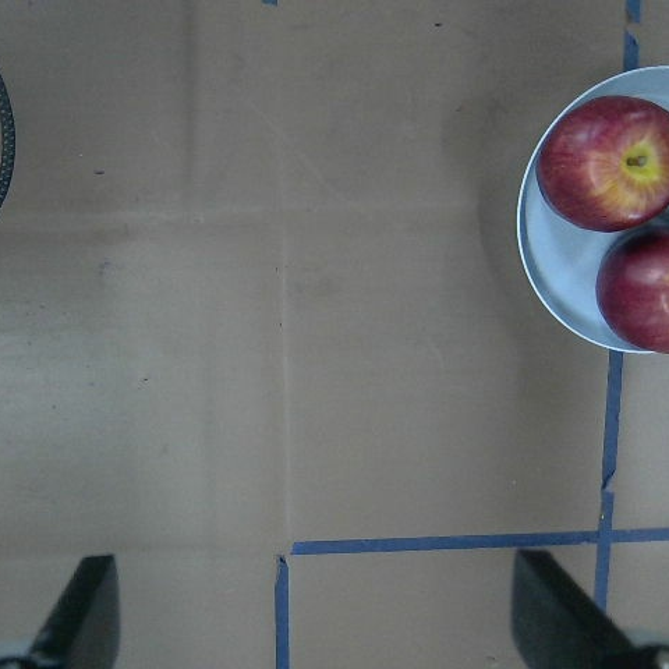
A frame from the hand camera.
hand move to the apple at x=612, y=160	right 18.4 cm, up 13.5 cm, forward 22.3 cm
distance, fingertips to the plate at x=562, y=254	35.8 cm
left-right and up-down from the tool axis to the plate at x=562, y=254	right 18.9 cm, up 8.4 cm
